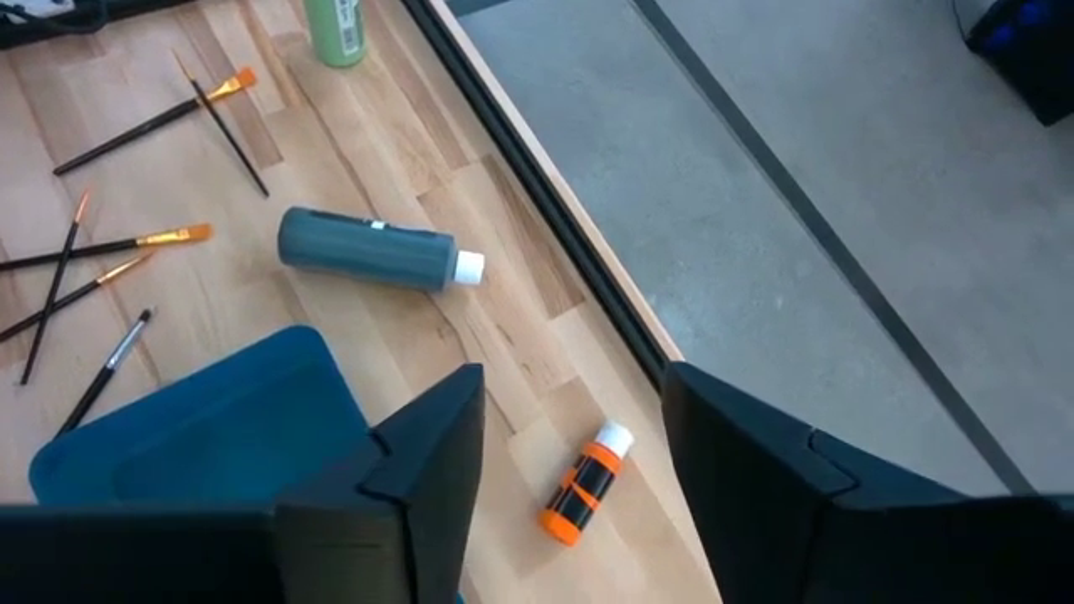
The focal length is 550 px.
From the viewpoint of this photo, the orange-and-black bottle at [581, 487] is 16.5 in away.
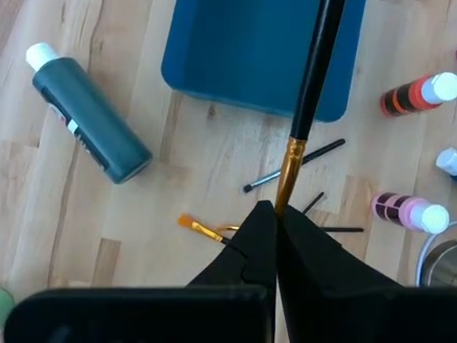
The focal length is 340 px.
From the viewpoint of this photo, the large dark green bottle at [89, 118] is 13.4 in away.
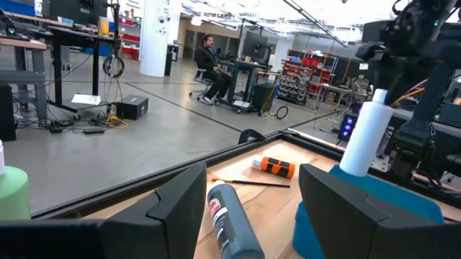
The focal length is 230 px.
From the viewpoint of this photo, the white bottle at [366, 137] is 16.4 in away.
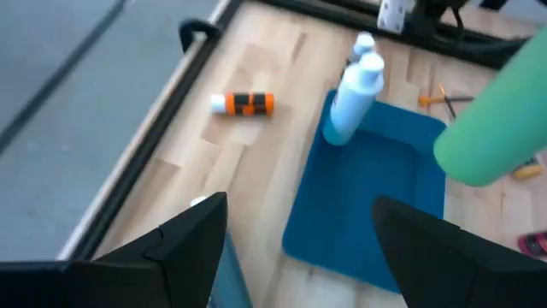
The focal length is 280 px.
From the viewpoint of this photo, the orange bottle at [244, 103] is 17.2 in away.
